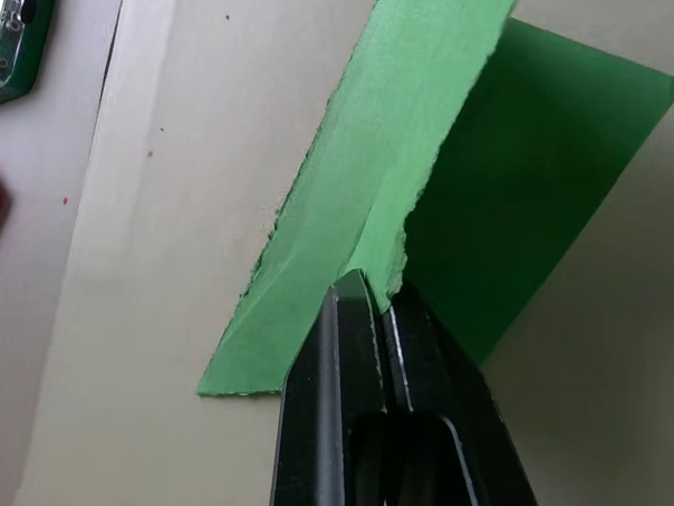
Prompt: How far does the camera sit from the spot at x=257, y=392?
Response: 5.3 in

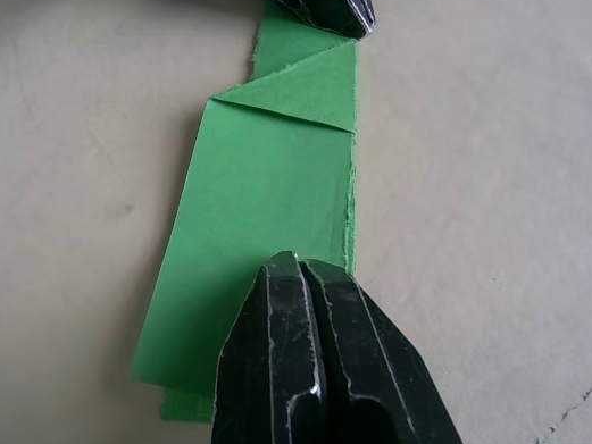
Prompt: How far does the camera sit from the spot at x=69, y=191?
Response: 4.5 in

